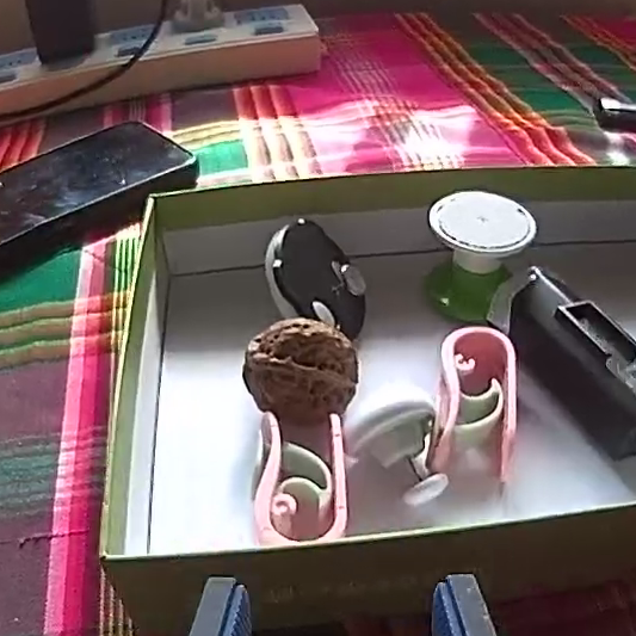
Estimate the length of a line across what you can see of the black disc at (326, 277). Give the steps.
Actual size ≈ 3.4 cm
Opposite edges: (264, 257), (366, 291)
Size in the image = √((366 - 264)² + (291 - 257)²) = 108 px
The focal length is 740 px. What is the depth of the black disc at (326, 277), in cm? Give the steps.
Depth = focal length · actual size / size in the image = 740 · 3.4 / 108 = 23.3 cm
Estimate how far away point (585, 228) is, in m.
0.27
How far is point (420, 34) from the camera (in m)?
0.47
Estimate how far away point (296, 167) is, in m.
0.32
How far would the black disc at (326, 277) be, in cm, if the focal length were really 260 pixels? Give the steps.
Depth = focal length · actual size / size in the image = 260 · 3.4 / 108 = 8.2 cm
